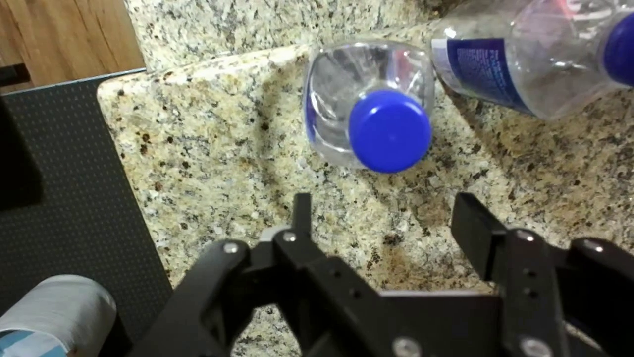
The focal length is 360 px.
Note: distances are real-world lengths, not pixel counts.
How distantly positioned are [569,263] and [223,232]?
293 millimetres

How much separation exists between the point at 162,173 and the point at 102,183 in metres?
1.232

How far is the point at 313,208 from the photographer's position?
34.5 cm

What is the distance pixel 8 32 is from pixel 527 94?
152.2 cm

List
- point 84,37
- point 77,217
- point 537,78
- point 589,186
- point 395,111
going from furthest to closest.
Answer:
point 77,217 > point 84,37 > point 589,186 > point 537,78 > point 395,111

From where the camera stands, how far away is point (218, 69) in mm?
296

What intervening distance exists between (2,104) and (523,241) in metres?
1.629

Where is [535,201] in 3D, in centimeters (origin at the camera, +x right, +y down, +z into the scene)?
(20.9, 2.1, 35.1)

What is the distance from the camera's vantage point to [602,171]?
13.47 inches

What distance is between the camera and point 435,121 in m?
0.317

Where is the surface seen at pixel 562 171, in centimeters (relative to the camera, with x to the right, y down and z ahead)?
(22.8, -0.7, 34.0)

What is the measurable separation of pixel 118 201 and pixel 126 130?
1.244 metres

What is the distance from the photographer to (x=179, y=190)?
0.333 m

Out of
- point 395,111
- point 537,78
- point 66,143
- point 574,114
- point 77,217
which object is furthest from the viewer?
point 77,217

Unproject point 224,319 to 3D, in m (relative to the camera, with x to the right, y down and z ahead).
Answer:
(-0.026, 0.039, 0.100)

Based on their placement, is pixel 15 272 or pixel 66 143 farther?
pixel 15 272

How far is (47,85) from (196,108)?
125.4 centimetres

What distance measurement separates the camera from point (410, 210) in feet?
1.149

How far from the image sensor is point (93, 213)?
140.6 centimetres

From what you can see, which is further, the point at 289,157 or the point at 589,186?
the point at 589,186

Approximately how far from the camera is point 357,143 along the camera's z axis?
0.133 m

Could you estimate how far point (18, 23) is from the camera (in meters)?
1.146
